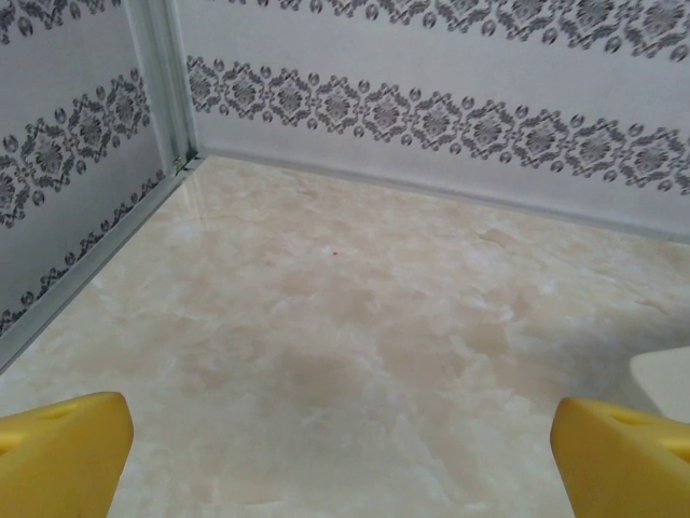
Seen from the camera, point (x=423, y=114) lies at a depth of 49.6 cm.
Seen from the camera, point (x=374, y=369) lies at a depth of 33.0 cm.
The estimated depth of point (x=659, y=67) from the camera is 41.2 cm.
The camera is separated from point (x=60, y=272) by 43.5 cm.
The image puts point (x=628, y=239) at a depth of 47.1 cm.
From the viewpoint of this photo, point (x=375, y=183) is 54.2 cm away.
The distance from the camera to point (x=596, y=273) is 42.7 cm.
